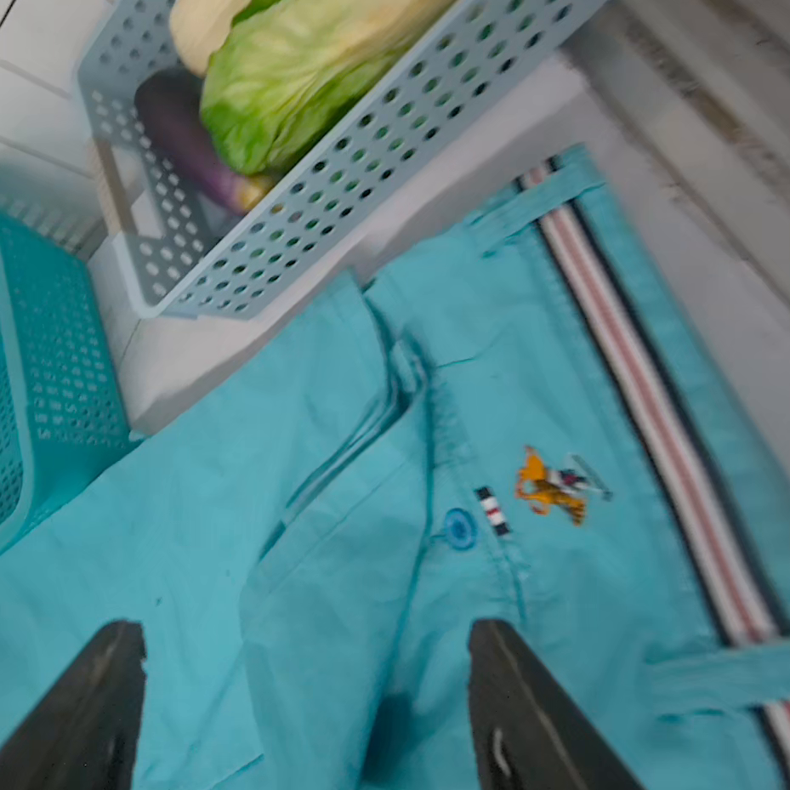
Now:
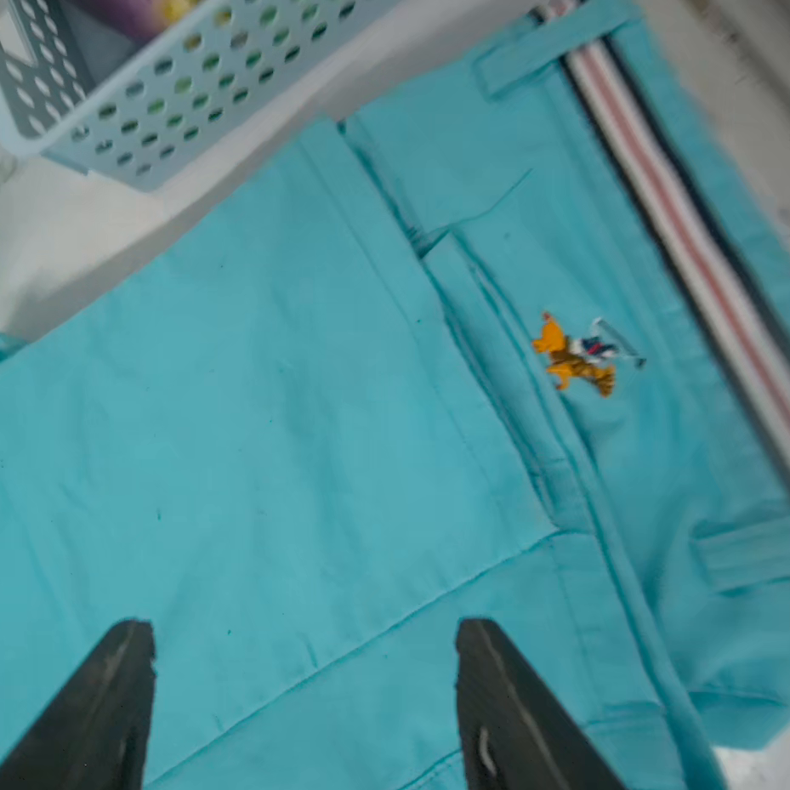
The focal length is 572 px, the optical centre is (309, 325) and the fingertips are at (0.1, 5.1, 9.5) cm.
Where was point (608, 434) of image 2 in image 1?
[579, 558]
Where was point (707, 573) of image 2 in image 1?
[647, 697]
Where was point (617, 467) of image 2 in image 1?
[587, 589]
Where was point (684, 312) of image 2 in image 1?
[639, 452]
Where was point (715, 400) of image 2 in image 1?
[663, 537]
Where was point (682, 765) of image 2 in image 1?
out of view
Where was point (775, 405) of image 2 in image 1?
[709, 546]
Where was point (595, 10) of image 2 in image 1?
[563, 179]
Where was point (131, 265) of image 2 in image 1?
[217, 380]
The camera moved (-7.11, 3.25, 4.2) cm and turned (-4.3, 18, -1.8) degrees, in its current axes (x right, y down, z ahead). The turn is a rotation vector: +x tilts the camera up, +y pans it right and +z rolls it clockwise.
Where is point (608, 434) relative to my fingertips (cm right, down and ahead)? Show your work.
Match in image 1: (579, 558)
Lens distortion: small
With the camera's turn undone = (579, 558) rotated by (4.3, -18, 1.8) degrees = (372, 496)
Disparity in x = 372 - 608 = -236 px
Pixels from centre = 372 - 309 = 63 px
Depth = (focal length * move right - pixels from centre * move ahead) / disparity = (572 * (-7.11) - 63 * 4.2) / (-236) = (-4066.92 - 264.6) / (-236) = -4331.52 / (-236) = 18.4 cm
Right of the camera ≈ 9.6 cm
Down from the camera ≈ 3.3 cm
Offset = (right, down, depth) - fingertips = (9.6, 3.3, 18.4) - (0.1, 5.1, 9.5) = (9.5, -1.8, 8.9) cm
Between the fingers? no
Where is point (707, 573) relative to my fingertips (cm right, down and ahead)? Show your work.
Match in image 1: (647, 697)
Lens distortion: small
With the camera's turn undone = (647, 697) rotated by (4.3, -18, 1.8) degrees = (419, 608)
Disparity in x = 419 - 707 = -288 px
Pixels from centre = 419 - 309 = 110 px
Depth = (focal length * move right - pixels from centre * move ahead) / disparity = (572 * (-7.11) - 110 * 4.2) / (-288) = (-4066.92 - 462) / (-288) = -4528.92 / (-288) = 15.7 cm
Right of the camera ≈ 11.0 cm
Down from the camera ≈ 6.4 cm
Offset = (right, down, depth) - fingertips = (11.0, 6.4, 15.7) - (0.1, 5.1, 9.5) = (10.9, 1.3, 6.2) cm
Between the fingers? no
